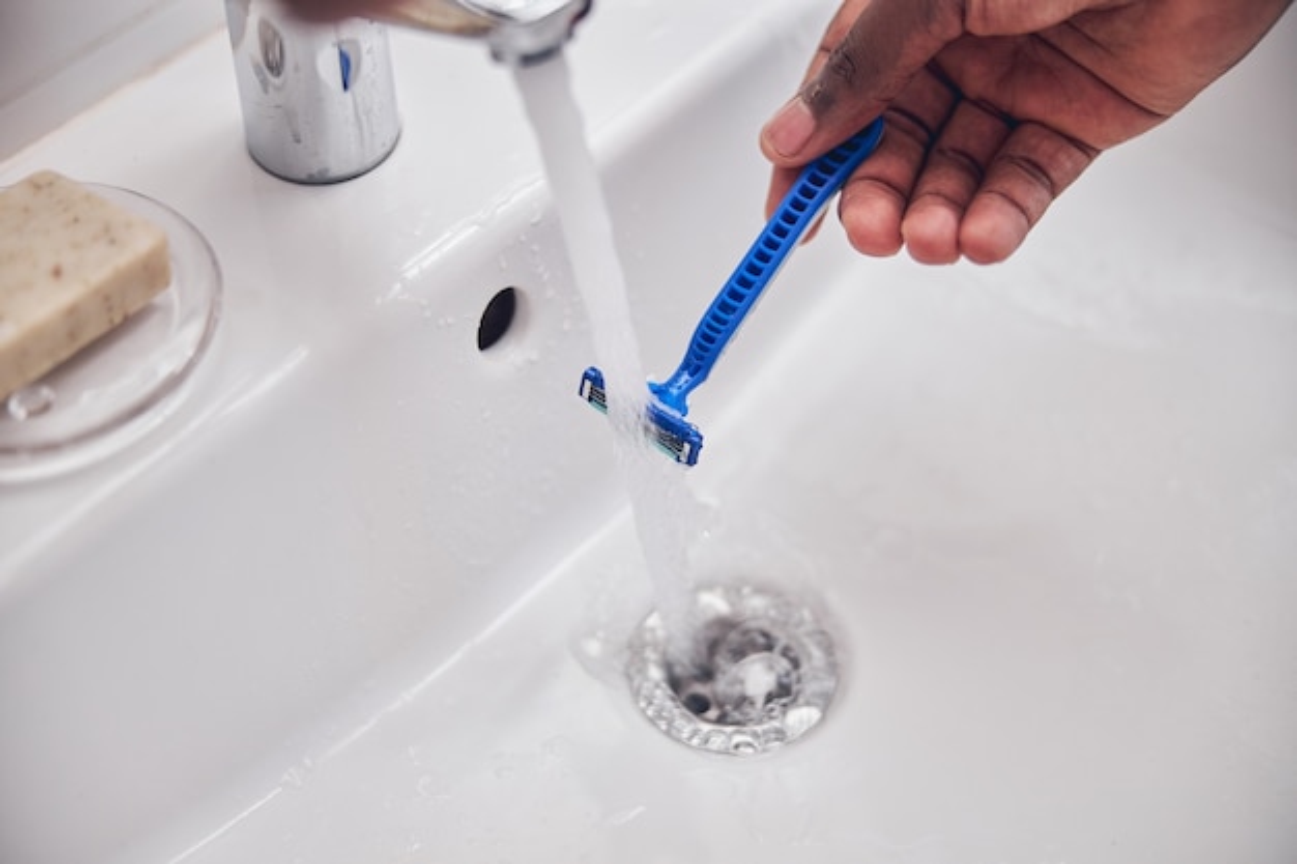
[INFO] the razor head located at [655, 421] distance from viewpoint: 66 cm
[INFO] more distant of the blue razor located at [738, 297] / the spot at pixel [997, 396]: The spot at pixel [997, 396]
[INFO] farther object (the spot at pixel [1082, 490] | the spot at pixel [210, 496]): The spot at pixel [1082, 490]
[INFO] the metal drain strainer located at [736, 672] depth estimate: 73 cm
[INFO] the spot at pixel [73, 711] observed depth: 62 cm
